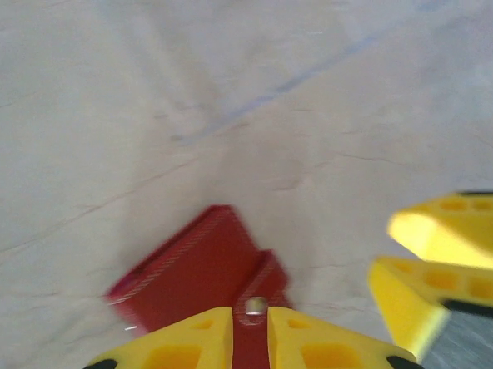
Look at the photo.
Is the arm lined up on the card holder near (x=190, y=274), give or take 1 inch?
Nope.

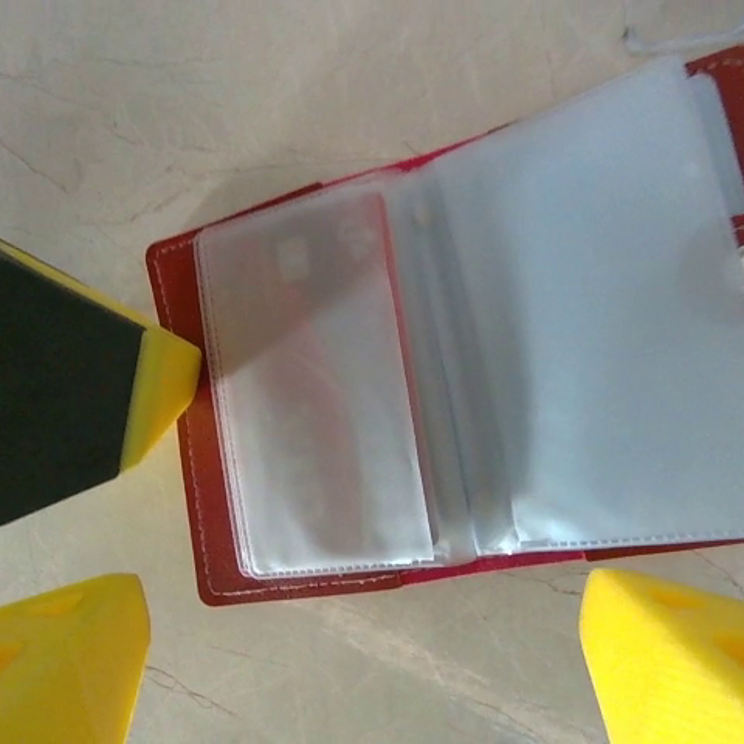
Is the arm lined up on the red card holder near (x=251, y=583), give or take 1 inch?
Nope.

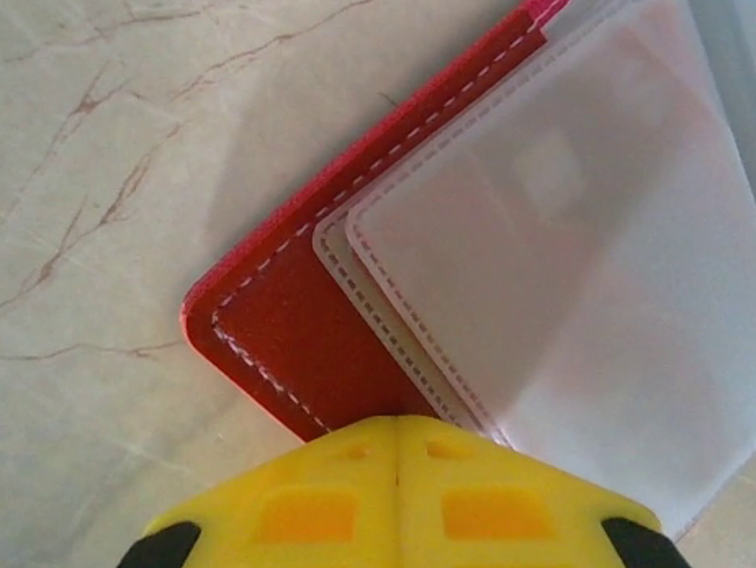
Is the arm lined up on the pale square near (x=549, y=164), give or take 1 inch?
Nope.

